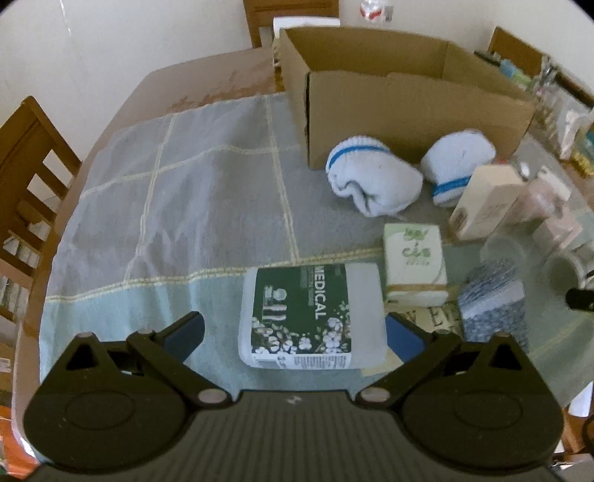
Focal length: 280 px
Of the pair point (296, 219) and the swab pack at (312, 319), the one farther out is point (296, 219).
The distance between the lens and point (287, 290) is 16.2 cm.
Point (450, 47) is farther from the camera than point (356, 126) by 8.4 cm.
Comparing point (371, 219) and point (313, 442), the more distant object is point (371, 219).
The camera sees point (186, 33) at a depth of 84.0 cm.
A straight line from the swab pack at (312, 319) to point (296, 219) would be 11.3 cm long.
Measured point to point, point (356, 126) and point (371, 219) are 8.8 cm apart.
